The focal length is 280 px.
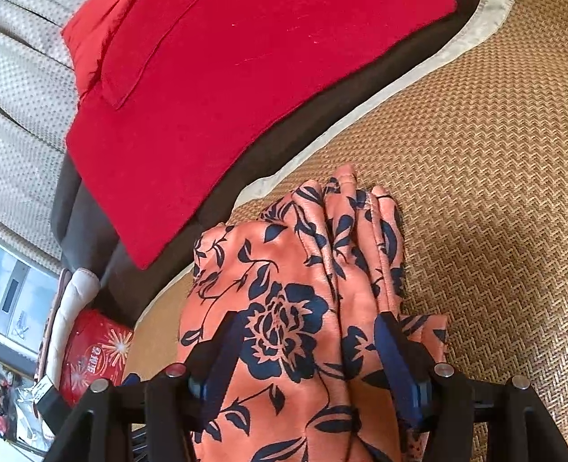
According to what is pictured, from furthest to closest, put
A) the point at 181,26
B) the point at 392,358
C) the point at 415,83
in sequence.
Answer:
the point at 181,26
the point at 415,83
the point at 392,358

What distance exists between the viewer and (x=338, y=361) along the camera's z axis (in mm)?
131

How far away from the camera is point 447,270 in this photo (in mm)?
156

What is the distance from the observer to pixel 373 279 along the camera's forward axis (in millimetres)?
163

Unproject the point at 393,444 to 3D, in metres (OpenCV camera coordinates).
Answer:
(0.048, 0.097, 0.091)

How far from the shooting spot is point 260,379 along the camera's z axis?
15.0 cm

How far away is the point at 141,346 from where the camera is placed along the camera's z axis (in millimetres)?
548

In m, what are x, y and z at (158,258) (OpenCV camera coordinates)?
(-0.293, 0.062, 0.598)

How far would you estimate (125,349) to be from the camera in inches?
25.98

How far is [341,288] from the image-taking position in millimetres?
162

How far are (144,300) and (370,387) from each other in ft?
2.323

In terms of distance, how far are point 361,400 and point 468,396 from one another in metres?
0.069

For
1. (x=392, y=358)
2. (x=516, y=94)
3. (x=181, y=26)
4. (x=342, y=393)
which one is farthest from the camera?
(x=181, y=26)

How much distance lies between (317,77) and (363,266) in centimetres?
33.0

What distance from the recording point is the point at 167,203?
0.535 meters

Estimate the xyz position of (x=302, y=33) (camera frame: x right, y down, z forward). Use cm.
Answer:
(2.2, -30.9, 35.6)

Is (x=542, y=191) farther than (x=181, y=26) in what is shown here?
No

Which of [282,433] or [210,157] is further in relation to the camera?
[210,157]

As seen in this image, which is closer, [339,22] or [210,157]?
[339,22]

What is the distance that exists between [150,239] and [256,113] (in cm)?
36.7

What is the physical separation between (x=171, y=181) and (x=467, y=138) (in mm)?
500

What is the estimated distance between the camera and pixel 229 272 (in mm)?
229

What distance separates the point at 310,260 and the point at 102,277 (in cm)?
80.5
